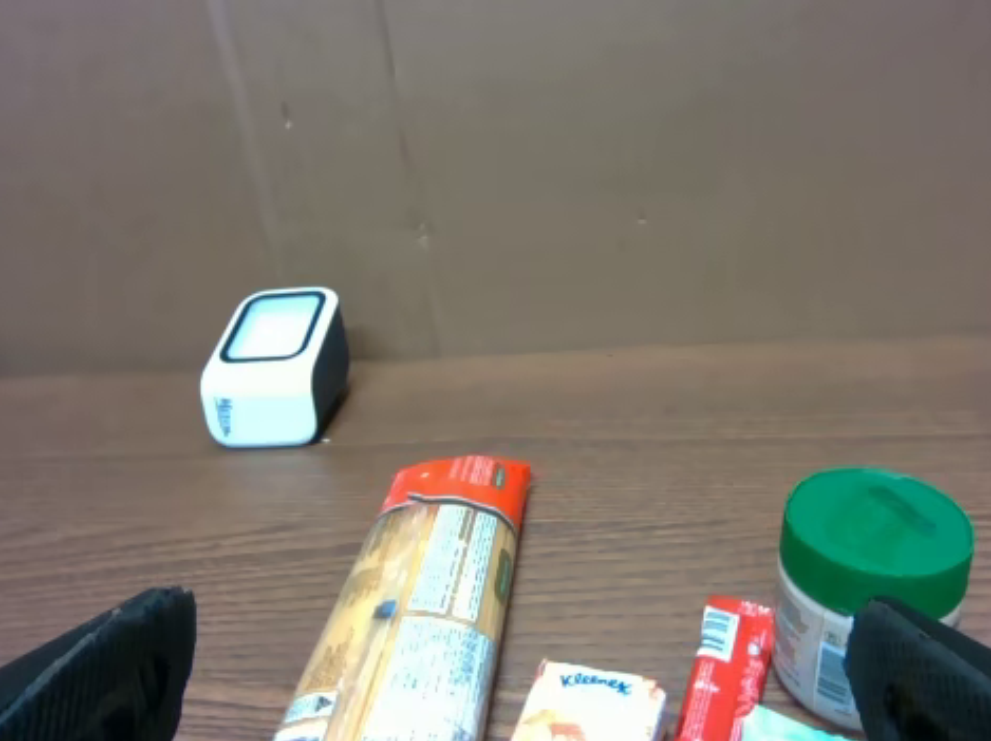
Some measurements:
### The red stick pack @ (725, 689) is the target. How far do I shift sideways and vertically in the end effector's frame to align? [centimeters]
8.3 cm right / 16.4 cm down.

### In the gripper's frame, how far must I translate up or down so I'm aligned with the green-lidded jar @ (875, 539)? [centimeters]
8.6 cm down.

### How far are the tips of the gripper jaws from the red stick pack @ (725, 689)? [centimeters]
22.7 cm.

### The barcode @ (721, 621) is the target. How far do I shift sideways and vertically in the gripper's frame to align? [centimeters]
9.0 cm right / 16.1 cm down.

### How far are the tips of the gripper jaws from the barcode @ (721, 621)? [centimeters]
25.0 cm.

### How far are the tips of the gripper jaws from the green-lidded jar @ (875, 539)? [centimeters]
20.2 cm.

